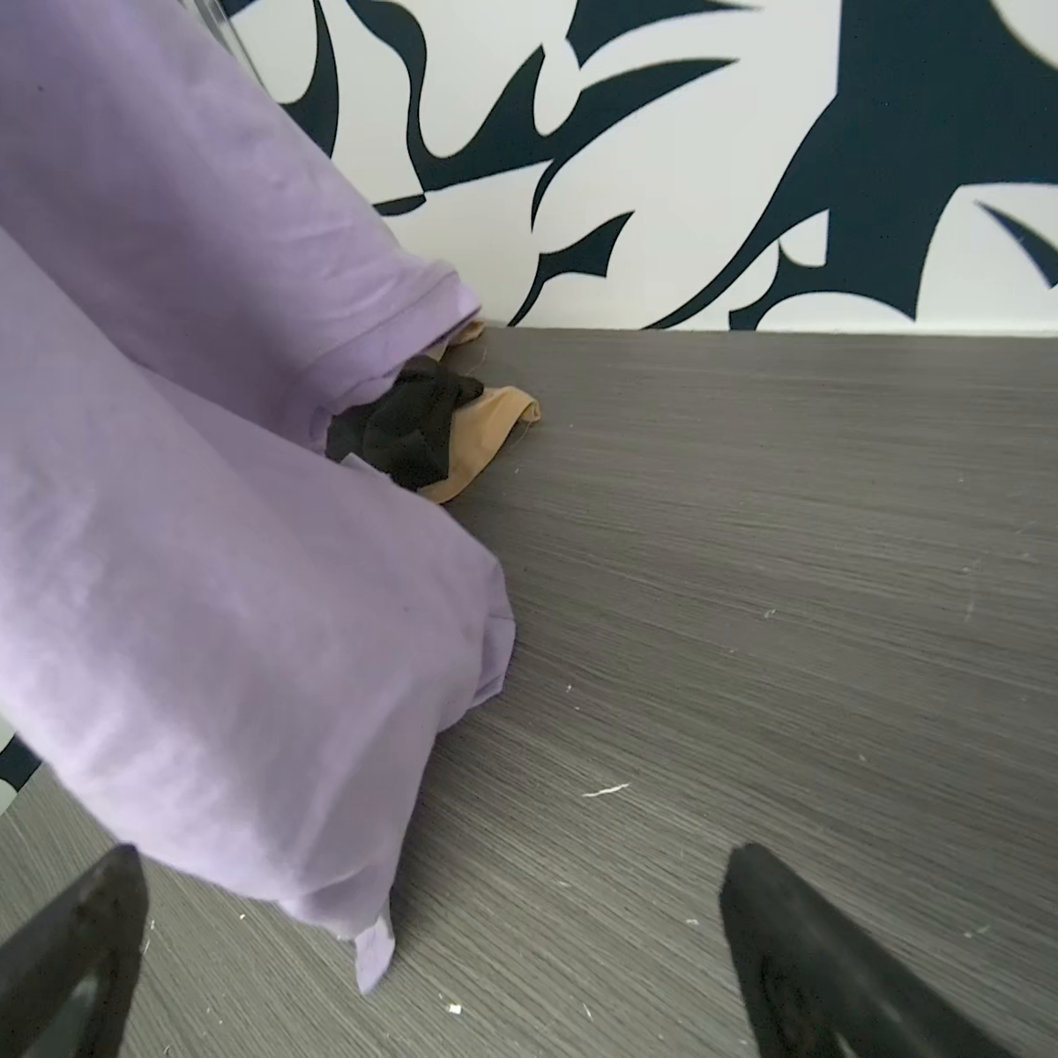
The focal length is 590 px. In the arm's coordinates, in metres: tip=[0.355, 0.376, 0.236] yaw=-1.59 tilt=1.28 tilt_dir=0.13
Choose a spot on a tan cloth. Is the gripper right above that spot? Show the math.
Tan cloth: at (487, 435)
Spot straight below the gripper: (673, 1038)
Offset right in the picture ~ -0.042 m
Offset up in the picture ~ 0.339 m
Picture right, in the arm's axes = (cos(yaw), sin(yaw)) = (cos(-1.59), sin(-1.59)) = (-0.019, -1.000)
Picture up, in the arm's axes = (-sin(yaw), cos(yaw)) = (1.000, -0.019)
Move = offset right * picture right + offset up * picture up = -0.042 * (-0.019, -1.000) + 0.339 * (1.000, -0.019) = (0.340, 0.036) m
New position = tip + move = (0.355, 0.376) + (0.340, 0.036) = (0.695, 0.412) m
Distance to move = sqrt(0.340**2 + 0.036**2) = 0.342 m
Lined up (within 0.02 m)? 0.342 >= 0.02, so no
